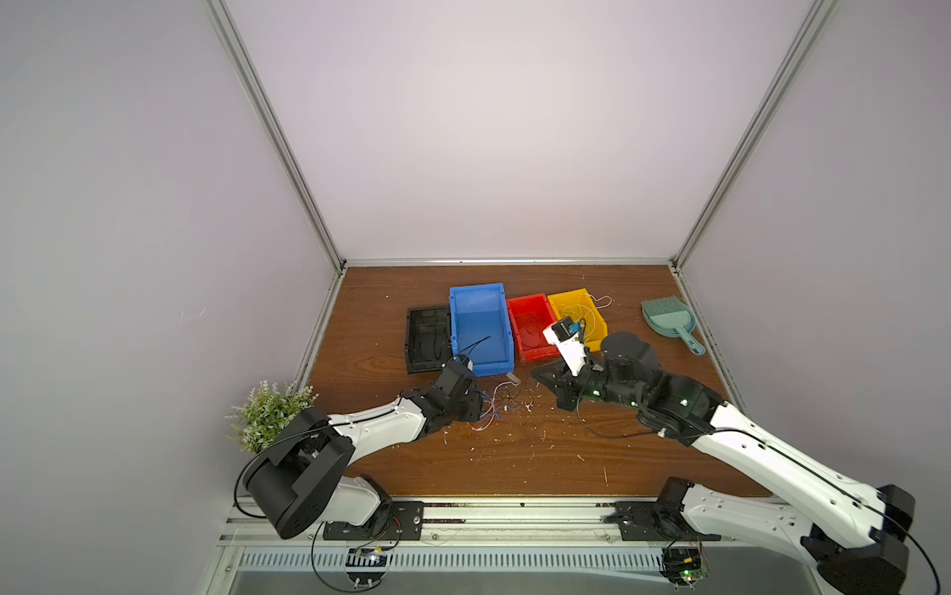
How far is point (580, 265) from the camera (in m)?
1.236
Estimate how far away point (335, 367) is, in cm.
100.5
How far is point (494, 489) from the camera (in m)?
0.795
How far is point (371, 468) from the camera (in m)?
0.825
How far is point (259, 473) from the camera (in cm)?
44.8
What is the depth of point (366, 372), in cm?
98.3
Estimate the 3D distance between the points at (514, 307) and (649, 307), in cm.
42.6
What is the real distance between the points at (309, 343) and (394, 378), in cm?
33.1
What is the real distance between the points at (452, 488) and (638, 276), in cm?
86.9
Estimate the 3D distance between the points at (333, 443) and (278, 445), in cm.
7.3
